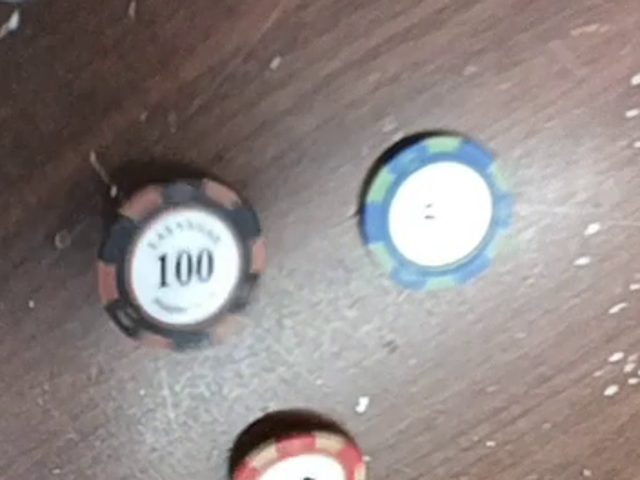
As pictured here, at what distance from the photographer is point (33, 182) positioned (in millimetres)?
130

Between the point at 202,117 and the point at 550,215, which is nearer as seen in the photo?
the point at 202,117

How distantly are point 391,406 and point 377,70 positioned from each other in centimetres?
9.2

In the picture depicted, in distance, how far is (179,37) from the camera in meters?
0.127

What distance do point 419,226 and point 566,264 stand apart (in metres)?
0.050

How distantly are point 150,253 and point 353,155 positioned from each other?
53mm

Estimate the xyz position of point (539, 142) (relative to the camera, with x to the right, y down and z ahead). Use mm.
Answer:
(57, -26, 152)

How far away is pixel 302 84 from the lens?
0.136 metres

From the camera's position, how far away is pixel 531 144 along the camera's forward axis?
152 millimetres

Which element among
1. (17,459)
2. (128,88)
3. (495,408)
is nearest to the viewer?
(128,88)

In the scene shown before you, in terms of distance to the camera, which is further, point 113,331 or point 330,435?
point 330,435

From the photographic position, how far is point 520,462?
187mm

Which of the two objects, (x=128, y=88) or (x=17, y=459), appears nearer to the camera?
(x=128, y=88)

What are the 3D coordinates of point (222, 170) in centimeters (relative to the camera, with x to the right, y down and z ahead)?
(-2.2, -1.6, 13.9)

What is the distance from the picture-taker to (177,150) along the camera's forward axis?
13.5 centimetres

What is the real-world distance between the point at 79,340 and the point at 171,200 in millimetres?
43

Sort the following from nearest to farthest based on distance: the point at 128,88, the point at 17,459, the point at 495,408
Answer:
the point at 128,88 < the point at 17,459 < the point at 495,408

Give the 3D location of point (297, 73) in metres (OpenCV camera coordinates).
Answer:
(-0.005, -0.038, 0.135)

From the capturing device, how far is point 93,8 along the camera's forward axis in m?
0.121

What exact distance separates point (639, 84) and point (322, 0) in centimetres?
9.1

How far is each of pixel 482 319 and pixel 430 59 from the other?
0.073 meters

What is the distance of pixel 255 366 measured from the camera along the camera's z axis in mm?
155

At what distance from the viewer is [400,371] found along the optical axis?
0.542 feet
